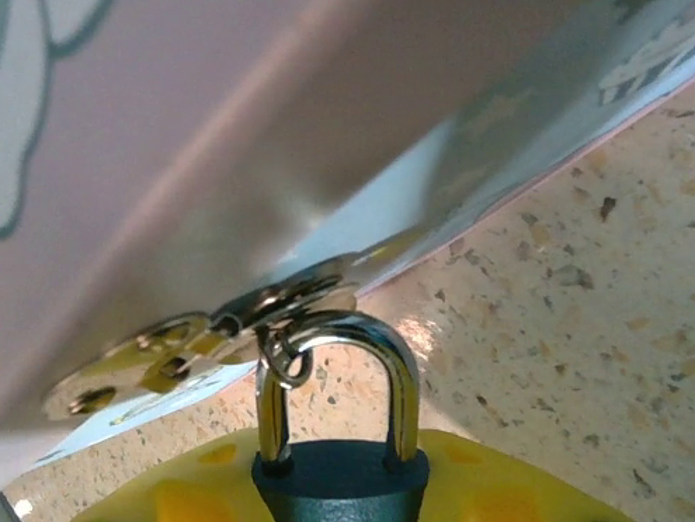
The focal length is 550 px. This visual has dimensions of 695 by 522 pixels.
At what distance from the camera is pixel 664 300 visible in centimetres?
8.0

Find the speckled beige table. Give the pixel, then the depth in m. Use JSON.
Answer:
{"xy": [649, 268], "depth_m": 0.080}

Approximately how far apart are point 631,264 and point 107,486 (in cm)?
18.8

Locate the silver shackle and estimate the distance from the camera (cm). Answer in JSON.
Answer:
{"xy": [406, 400], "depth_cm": 7.8}

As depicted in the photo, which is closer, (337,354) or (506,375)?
(506,375)

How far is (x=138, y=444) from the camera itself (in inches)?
6.95

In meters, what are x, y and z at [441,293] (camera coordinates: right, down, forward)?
(0.017, 0.006, 0.102)

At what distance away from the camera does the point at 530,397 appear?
0.311ft

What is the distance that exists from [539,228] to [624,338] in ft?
0.069

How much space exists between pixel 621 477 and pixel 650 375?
1.8 cm

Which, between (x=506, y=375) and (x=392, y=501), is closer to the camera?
(x=392, y=501)

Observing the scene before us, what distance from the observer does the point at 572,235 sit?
0.282 feet

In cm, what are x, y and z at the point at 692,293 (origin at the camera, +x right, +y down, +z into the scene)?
(4.9, 0.5, 7.8)

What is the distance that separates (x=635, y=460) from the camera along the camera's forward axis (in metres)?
0.086

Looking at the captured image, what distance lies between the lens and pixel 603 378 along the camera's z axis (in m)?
0.087

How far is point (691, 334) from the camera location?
0.079 meters

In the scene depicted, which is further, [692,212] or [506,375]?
[506,375]

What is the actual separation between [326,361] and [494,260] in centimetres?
4.7

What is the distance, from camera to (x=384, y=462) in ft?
0.261

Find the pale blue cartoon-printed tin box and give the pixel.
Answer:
(243, 84)
